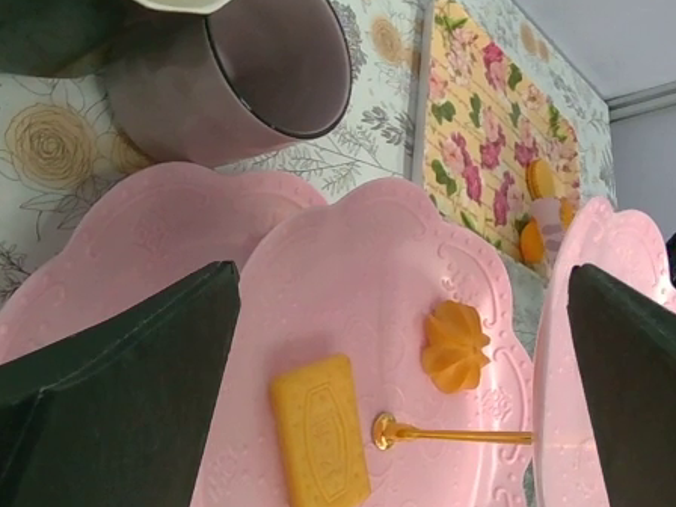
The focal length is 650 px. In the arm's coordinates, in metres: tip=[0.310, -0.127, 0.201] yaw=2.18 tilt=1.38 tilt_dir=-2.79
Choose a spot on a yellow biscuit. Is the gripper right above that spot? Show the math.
Yellow biscuit: at (314, 393)
Spot straight below the gripper: (24, 348)
Offset right in the image ≈ 0.054 m
Offset up in the image ≈ -0.019 m
Image right, in the arm's axes = (cos(yaw), sin(yaw)) = (cos(2.18), sin(2.18)) = (-0.572, 0.820)
Image up, in the arm's axes = (-sin(yaw), cos(yaw)) = (-0.820, -0.572)
Move = offset right * image right + offset up * image up = 0.054 * (-0.572, 0.820) + (-0.019) * (-0.820, -0.572) = (-0.015, 0.055) m
New position = tip + move = (0.310, -0.127) + (-0.015, 0.055) = (0.295, -0.072) m
Distance to move = sqrt((-0.015)^2 + 0.055^2) = 0.057 m
Lined up (within 0.02 m)? 0.057 >= 0.02, so no
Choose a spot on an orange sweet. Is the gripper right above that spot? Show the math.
Orange sweet: at (451, 359)
Spot straight below the gripper: (24, 348)
Offset right in the image ≈ 0.131 m
Offset up in the image ≈ 0.000 m
Image right, in the arm's axes = (cos(yaw), sin(yaw)) = (cos(2.18), sin(2.18)) = (-0.572, 0.820)
Image up, in the arm's axes = (-sin(yaw), cos(yaw)) = (-0.820, -0.572)
Move = offset right * image right + offset up * image up = 0.131 * (-0.572, 0.820) + 0.000 * (-0.820, -0.572) = (-0.075, 0.107) m
New position = tip + move = (0.310, -0.127) + (-0.075, 0.107) = (0.235, -0.020) m
Distance to move = sqrt((-0.075)^2 + 0.107^2) = 0.131 m
Lined up (within 0.02 m)? 0.131 >= 0.02, so no
